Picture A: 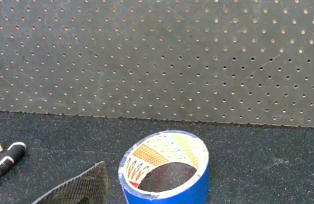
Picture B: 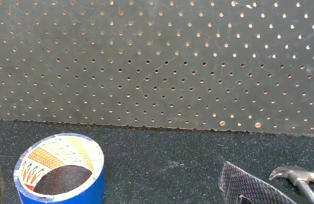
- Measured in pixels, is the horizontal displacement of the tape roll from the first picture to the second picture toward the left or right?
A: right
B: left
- B
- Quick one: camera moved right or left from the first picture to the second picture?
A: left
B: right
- B
